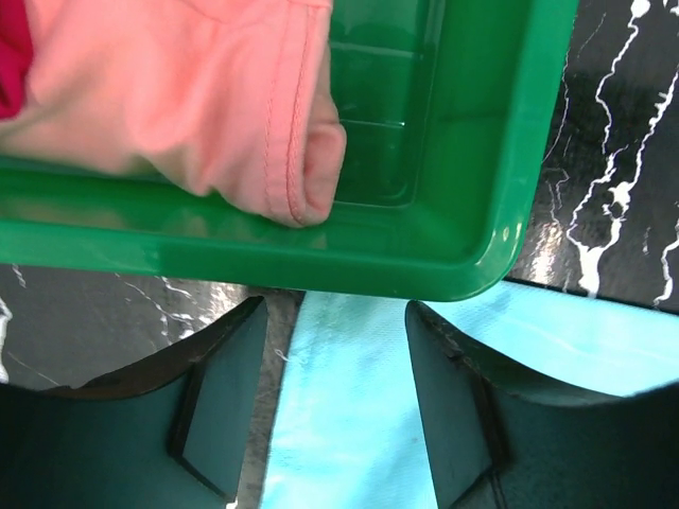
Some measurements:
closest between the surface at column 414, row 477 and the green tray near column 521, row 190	green tray near column 521, row 190
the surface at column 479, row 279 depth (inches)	4
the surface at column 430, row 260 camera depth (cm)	11
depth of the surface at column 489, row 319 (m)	0.18
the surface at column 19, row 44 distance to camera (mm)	111
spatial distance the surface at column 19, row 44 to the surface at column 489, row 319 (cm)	19
